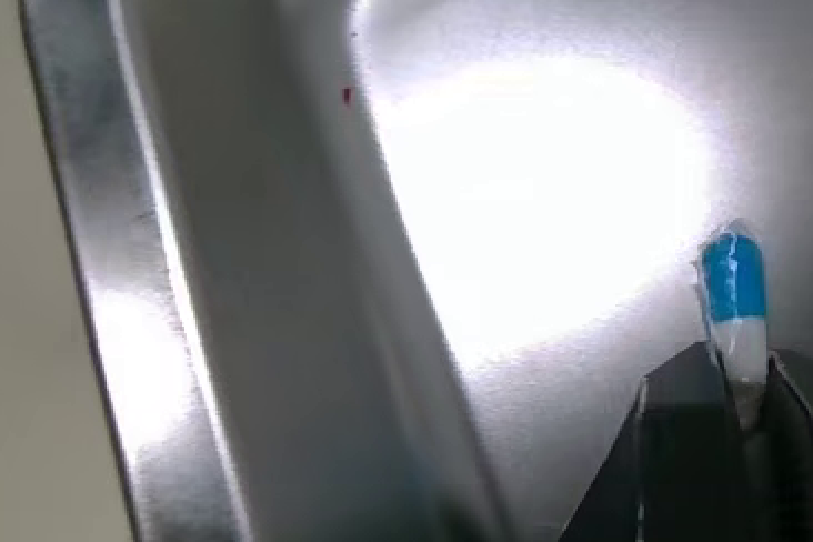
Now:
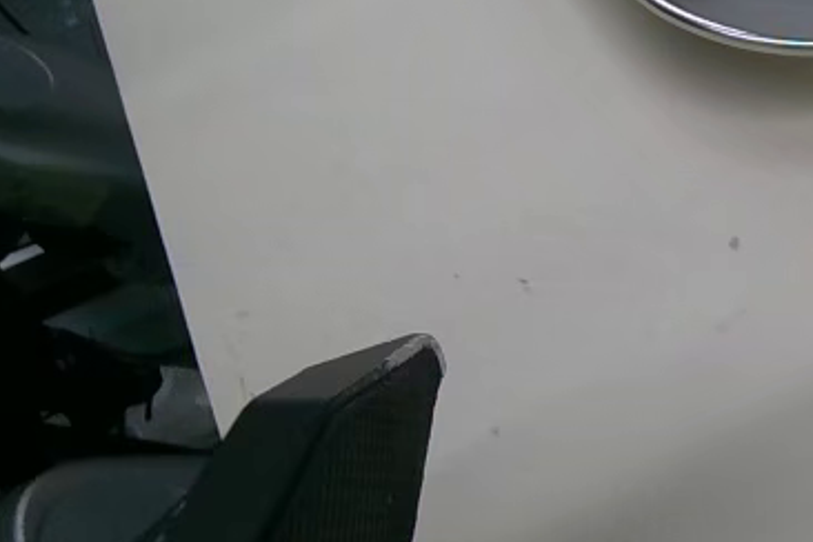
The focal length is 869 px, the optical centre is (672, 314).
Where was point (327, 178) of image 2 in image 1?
out of view
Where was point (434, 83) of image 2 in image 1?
out of view
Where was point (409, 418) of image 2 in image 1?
on the gripper
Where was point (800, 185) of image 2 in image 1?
out of view
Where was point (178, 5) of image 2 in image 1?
out of view
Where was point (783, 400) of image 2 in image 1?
out of view
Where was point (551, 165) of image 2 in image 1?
out of view
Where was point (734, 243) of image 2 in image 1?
out of view
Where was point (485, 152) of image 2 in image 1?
out of view
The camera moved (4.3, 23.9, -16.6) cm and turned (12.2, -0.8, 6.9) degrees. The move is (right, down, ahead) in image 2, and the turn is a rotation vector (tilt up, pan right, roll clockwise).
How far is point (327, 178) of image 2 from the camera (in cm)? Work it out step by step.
In image 1: out of view, so can't triangulate
Estimated depth ~ 18.1 cm
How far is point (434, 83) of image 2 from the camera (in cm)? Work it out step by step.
In image 1: out of view, so can't triangulate
Estimated depth ~ 19.2 cm
